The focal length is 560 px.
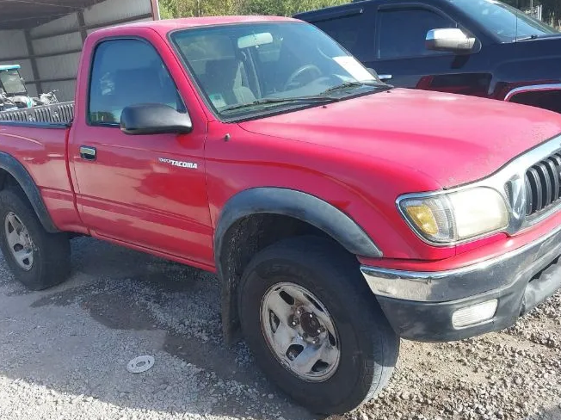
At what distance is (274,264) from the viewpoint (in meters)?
2.70

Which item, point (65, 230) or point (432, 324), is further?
point (65, 230)

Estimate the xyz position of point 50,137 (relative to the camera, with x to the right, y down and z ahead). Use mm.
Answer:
(-1667, -526, 4082)

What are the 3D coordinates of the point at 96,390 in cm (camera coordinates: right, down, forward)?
(-106, 104, 323)

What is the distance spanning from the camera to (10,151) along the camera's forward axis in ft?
14.7

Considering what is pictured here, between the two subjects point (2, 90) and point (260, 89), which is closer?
point (260, 89)

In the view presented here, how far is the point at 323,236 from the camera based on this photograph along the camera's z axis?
2763 millimetres

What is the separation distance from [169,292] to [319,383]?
2.01 meters

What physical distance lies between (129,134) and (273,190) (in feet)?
3.52

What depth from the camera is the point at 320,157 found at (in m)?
2.51

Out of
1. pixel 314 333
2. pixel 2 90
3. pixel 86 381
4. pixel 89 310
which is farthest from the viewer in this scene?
pixel 2 90

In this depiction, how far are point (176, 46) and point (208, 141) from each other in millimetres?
730

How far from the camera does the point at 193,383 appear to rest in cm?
318

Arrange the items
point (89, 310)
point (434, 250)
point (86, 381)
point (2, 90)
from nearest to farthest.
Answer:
point (434, 250)
point (86, 381)
point (89, 310)
point (2, 90)

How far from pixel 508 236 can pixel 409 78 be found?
11.4ft

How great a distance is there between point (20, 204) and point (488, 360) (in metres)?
3.68

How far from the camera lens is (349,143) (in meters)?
2.56

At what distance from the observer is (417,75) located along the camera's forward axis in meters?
5.54

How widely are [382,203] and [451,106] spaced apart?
1162 millimetres

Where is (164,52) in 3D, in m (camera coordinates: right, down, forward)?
(-0.67, -0.91, 3.27)

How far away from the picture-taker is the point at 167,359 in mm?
3461

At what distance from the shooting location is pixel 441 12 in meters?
5.49
